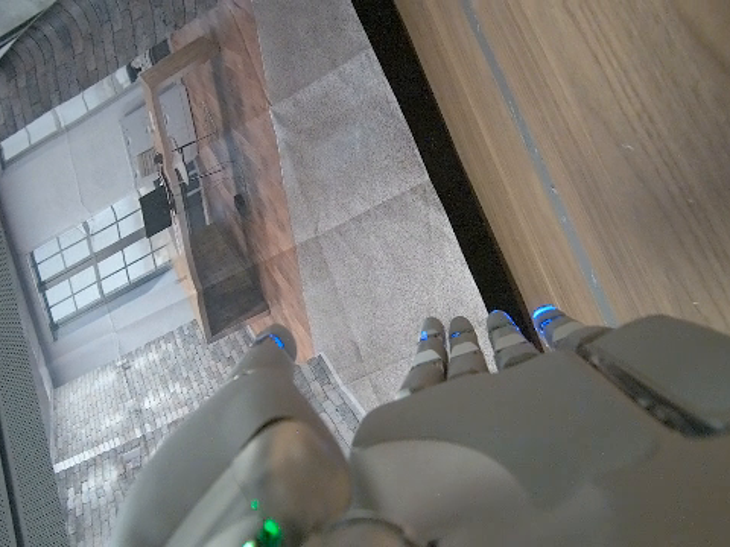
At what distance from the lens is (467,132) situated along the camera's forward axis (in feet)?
1.515

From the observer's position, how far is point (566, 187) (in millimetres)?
260

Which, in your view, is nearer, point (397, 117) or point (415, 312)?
point (415, 312)

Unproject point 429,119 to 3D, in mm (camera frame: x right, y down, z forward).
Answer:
(110, -238, 578)

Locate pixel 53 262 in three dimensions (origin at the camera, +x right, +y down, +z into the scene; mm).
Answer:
(-599, -18, 669)

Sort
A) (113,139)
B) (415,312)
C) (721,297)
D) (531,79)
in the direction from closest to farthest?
(721,297), (531,79), (415,312), (113,139)

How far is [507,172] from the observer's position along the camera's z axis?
372 mm

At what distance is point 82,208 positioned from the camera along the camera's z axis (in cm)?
67.1

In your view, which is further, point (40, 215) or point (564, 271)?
point (40, 215)

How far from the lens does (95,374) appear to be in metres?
0.615

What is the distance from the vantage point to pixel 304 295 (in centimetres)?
54.6

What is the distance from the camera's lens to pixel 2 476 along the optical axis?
1031mm

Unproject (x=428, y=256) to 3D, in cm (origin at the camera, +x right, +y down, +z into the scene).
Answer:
(9.6, -2.3, 51.0)

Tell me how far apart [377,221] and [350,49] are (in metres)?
0.279

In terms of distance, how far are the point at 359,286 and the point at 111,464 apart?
52.0cm

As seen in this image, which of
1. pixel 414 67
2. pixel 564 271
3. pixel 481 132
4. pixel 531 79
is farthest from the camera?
pixel 414 67

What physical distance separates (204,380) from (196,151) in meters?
0.375

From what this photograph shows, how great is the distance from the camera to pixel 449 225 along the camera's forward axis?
510mm

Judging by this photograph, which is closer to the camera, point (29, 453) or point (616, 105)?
point (616, 105)

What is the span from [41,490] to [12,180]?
94.0 cm

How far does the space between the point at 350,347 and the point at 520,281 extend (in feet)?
0.862

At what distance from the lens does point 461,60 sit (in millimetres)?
390

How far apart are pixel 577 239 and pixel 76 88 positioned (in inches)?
36.83
